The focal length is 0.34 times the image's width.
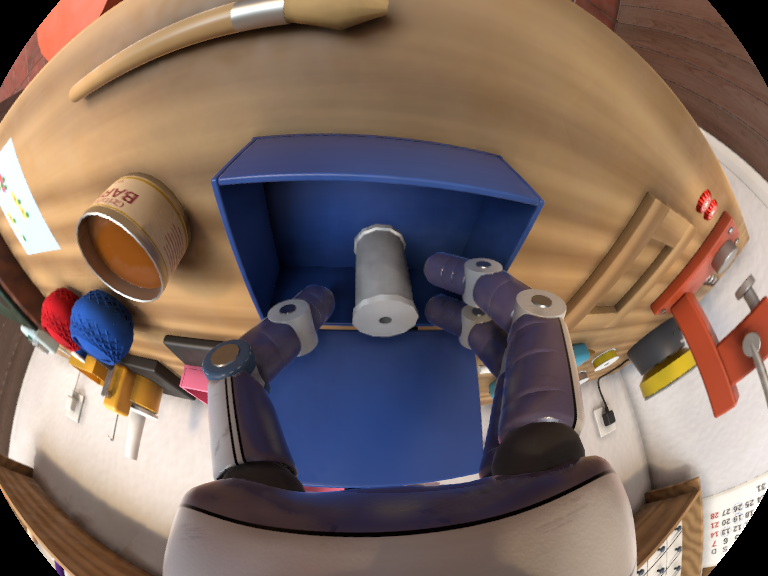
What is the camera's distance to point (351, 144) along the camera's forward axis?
0.301ft

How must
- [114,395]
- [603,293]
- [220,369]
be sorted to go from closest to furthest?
1. [220,369]
2. [603,293]
3. [114,395]

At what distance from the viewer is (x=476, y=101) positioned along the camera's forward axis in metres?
0.090

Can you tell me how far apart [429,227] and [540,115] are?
88 millimetres

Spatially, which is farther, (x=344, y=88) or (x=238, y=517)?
(x=344, y=88)

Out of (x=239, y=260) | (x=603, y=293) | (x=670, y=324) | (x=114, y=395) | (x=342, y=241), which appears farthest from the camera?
(x=670, y=324)

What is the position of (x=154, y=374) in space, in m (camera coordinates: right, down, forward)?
(-0.349, 0.131, 0.273)

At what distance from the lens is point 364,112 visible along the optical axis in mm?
95

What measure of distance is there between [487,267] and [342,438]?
0.339ft

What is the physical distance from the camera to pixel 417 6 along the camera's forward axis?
0.189ft

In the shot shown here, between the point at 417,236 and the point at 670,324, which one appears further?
the point at 670,324

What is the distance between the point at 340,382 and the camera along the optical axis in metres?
0.124

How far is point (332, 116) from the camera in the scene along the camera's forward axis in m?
0.095

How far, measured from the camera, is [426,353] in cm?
13.6

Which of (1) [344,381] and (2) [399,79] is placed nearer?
(2) [399,79]

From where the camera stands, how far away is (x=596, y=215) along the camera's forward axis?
0.138 metres

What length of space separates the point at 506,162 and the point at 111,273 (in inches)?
9.71

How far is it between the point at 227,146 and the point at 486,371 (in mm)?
317

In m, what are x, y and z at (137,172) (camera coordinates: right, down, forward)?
(-0.142, -0.067, 0.092)

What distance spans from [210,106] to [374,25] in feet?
0.259

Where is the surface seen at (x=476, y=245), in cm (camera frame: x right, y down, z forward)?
(5.1, -2.4, 13.8)

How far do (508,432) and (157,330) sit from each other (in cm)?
33.5

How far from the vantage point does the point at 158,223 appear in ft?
0.320
